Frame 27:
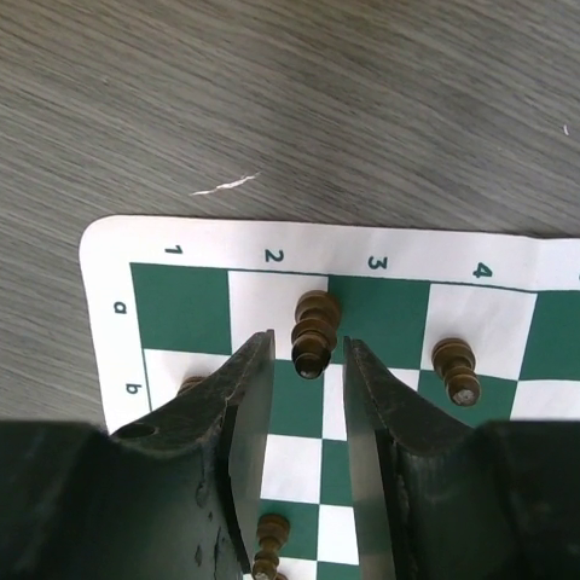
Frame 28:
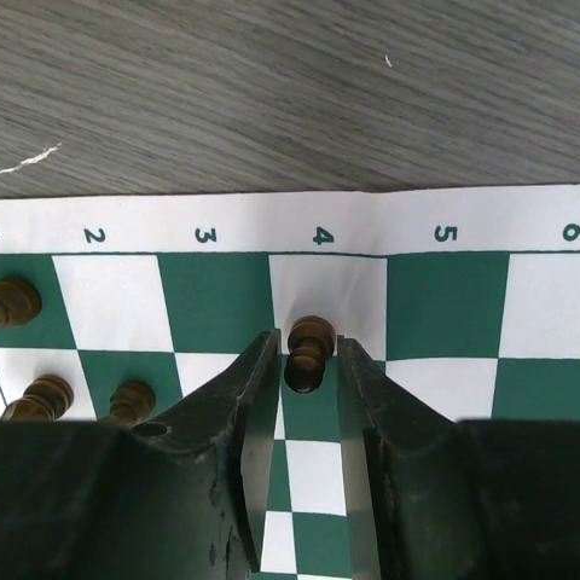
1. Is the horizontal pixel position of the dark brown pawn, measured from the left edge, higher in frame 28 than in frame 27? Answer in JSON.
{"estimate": "no"}
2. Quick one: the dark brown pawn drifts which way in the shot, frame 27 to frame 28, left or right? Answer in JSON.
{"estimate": "left"}
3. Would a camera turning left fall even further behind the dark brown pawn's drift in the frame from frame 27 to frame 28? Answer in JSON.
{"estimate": "no"}
